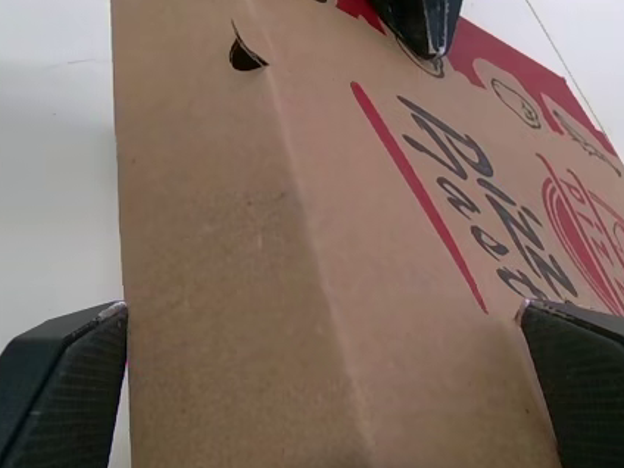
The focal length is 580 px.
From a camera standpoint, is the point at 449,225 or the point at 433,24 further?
the point at 433,24

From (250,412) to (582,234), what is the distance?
5.02 inches

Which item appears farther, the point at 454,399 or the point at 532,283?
the point at 532,283

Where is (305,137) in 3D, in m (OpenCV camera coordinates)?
(-0.001, -0.018, 0.108)

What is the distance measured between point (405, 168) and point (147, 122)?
0.06m

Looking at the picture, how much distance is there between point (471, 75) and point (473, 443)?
14.2cm

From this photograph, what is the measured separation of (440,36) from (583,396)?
12.1cm

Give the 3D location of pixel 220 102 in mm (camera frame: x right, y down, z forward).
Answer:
(-18, -26, 115)

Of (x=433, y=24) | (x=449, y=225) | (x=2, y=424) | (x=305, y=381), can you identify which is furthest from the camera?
(x=433, y=24)

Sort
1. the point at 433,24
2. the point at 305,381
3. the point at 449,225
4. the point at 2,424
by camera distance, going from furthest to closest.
the point at 433,24 > the point at 449,225 > the point at 305,381 > the point at 2,424

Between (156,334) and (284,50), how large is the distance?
6.6 cm

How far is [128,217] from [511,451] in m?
0.08

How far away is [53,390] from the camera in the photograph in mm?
66

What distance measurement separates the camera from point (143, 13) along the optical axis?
14.4cm

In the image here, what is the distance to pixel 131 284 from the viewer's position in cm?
10.5

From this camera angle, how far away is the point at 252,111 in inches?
4.34

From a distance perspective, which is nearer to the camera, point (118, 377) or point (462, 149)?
point (118, 377)

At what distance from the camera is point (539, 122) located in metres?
0.21

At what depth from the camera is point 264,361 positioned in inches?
3.34

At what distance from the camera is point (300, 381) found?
81 mm

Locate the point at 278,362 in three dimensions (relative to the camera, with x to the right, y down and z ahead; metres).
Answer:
(-0.005, 0.019, 0.084)

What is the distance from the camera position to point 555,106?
236 millimetres

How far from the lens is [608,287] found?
15.9cm
